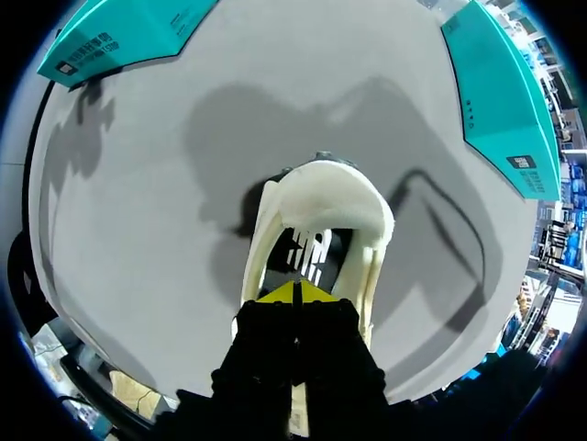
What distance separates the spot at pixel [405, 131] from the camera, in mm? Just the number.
186

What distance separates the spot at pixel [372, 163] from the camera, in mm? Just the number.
185

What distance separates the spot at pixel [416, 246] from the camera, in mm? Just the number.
200

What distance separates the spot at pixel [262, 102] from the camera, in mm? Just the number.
170

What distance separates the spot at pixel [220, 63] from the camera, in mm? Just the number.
160

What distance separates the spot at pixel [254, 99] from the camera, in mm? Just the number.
169

